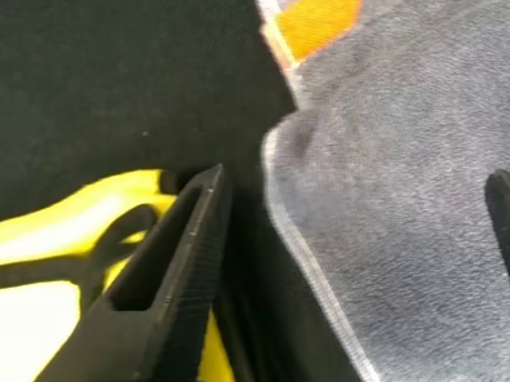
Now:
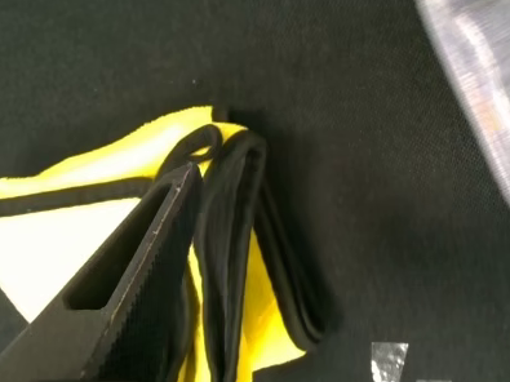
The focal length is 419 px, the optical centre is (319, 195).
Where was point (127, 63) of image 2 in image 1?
[69, 113]
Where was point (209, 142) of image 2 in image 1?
[144, 226]
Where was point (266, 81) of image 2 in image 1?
[227, 134]
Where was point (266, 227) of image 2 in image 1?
[225, 308]
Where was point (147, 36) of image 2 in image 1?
[92, 82]
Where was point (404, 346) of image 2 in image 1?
out of view
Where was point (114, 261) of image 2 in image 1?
on the gripper
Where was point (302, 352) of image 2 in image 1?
out of view
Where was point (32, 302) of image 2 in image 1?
out of view
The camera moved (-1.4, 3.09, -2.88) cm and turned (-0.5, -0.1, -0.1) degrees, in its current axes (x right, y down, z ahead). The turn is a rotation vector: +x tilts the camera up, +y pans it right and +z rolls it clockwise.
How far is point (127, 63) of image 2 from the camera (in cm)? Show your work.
Match in image 1: (69, 113)
Lens distortion: small
With the camera's turn undone = (69, 113) rotated by (0.5, 0.1, 0.1) degrees = (70, 109)
Parallax in x = 70 − 127 = -57 px
Pixels from centre = 70 − 319 = -249 px
Depth = (focal length × move right − pixels from centre × move ahead) ÷ parallax = (419 × (-1.4) − (-249) × (-2.88)) ÷ (-57) = (-586.6 − 717.12) ÷ (-57) = -1303.72 ÷ (-57) = 22.9 cm
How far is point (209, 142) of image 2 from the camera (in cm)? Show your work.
Match in image 1: (144, 226)
Lens distortion: small
With the camera's turn undone = (144, 226) rotated by (0.5, 0.1, 0.1) degrees = (145, 222)
Parallax in y = 222 − 142 = 80 px
Pixels from centre = 222 − 195 = 27 px
Depth = (focal length × move down − pixels from centre × move ahead) ÷ parallax = (419 × 3.09 − 27 × (-2.88)) ÷ 80 = (1294.71 − (-77.76)) ÷ 80 = 1372.47 ÷ 80 = 17.2 cm
